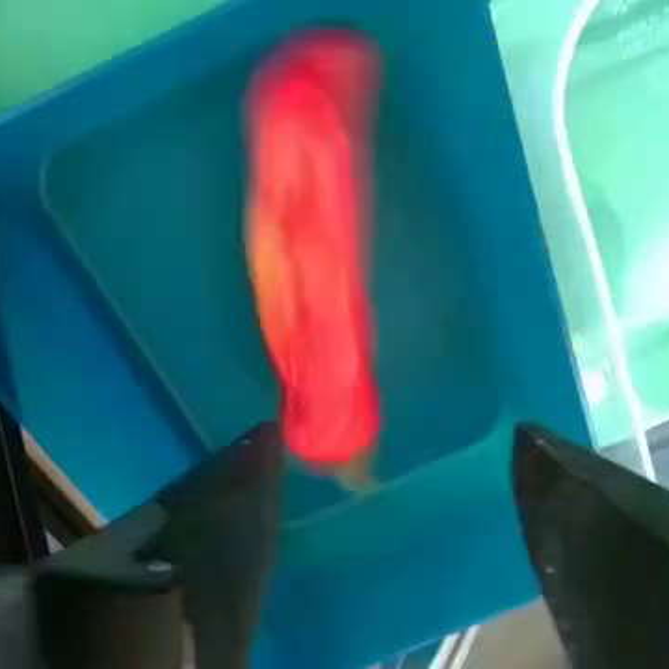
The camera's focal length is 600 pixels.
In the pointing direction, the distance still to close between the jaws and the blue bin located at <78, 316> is 76 millimeters.
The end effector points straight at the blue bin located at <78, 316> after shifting 85 millimeters left and 0 millimeters up.
